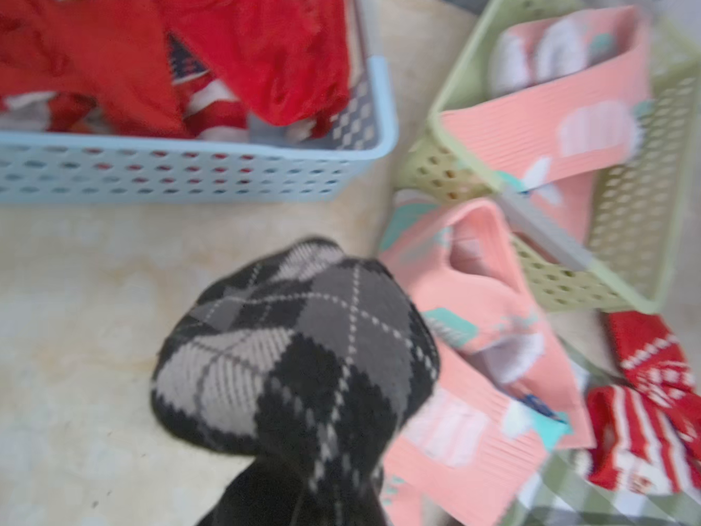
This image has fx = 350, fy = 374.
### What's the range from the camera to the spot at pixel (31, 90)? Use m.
0.173

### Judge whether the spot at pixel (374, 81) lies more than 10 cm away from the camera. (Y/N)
Y.

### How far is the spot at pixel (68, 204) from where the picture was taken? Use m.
0.211

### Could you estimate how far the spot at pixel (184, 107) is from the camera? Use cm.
22.3

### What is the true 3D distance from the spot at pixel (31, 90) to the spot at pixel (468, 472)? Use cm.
30.6

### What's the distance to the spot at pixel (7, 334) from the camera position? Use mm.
185

